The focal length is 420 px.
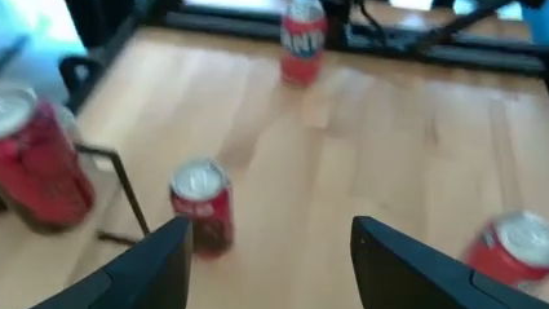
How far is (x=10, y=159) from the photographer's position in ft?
0.84

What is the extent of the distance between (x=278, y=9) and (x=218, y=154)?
0.37 m

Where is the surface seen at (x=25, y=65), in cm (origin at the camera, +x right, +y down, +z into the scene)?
(-127.6, -45.8, 202.0)

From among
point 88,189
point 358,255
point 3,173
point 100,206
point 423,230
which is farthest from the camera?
point 423,230

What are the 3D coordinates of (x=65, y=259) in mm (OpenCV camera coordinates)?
(-171, 85, 323)

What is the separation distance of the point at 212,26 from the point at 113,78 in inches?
8.25

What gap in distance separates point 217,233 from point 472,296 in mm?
396

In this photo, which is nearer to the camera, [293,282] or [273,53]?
[293,282]

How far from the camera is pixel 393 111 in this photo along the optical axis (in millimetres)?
659

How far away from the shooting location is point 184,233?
0.297ft

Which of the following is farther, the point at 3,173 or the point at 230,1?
the point at 230,1

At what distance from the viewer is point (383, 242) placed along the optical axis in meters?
0.09

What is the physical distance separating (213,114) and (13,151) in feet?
1.31

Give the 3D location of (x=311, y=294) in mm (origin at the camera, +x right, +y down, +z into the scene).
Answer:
(41, 155, 468)

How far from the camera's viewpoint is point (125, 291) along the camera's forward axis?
0.208 ft

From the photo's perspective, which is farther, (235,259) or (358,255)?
(235,259)

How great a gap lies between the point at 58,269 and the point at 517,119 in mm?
648

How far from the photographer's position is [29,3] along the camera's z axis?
238.3cm

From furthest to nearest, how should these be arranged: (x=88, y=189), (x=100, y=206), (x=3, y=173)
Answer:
(x=100, y=206) → (x=88, y=189) → (x=3, y=173)

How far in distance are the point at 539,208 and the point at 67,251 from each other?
551 millimetres

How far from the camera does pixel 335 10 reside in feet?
2.27

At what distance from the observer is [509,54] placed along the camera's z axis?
2.431 feet

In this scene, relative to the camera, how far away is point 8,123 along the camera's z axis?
25.5 cm
